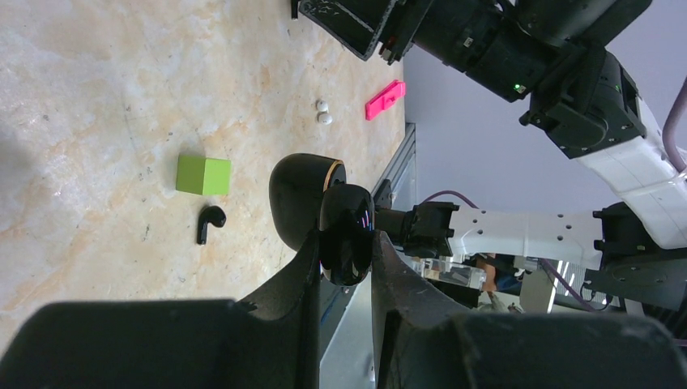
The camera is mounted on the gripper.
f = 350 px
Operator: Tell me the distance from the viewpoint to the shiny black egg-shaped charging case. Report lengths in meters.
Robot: 0.138 m
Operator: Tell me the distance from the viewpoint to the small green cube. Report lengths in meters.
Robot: 0.234 m
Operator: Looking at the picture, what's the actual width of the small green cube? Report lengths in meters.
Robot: 0.025 m
